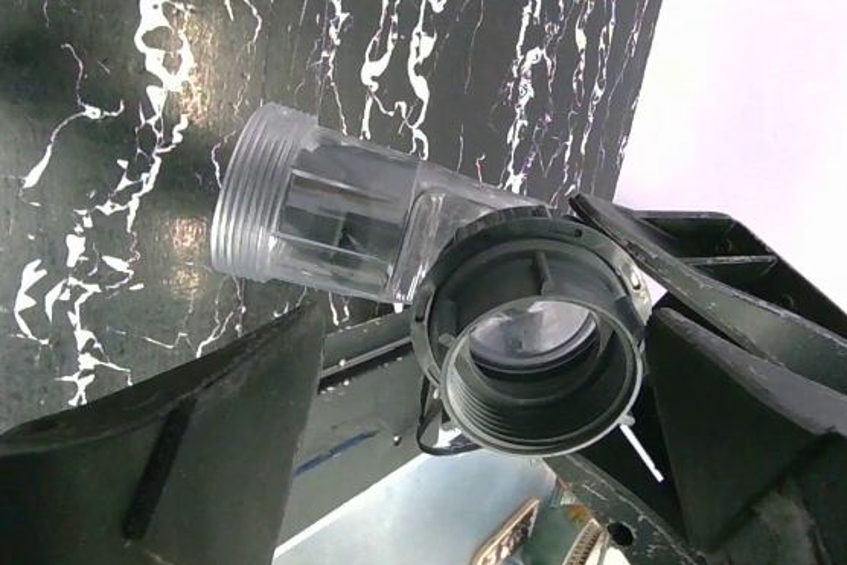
Could you estimate how far the translucent tube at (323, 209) is from the fingertips of the gripper? (Unit: inches) Return JSON.
Answer: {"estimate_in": 2.5}
